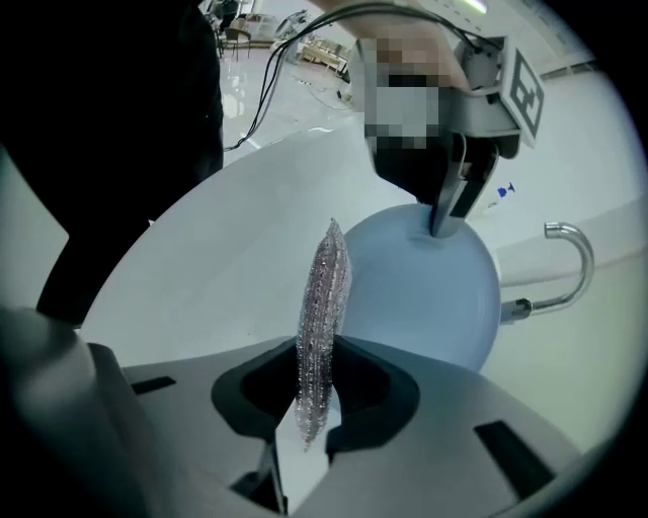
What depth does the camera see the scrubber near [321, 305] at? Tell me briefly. Roughly 0.071m from the viewpoint.
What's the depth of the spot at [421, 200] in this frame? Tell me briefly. About 0.134m from the camera.
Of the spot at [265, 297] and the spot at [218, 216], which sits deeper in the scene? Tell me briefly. The spot at [265, 297] is further away.
